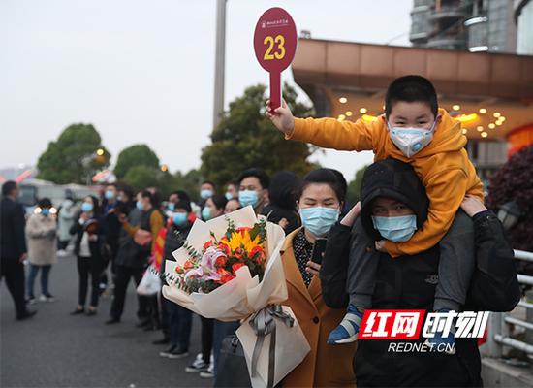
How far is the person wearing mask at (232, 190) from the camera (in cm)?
756.6
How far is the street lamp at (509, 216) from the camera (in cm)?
555.9
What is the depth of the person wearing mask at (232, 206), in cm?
564.5
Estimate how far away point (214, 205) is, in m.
6.246
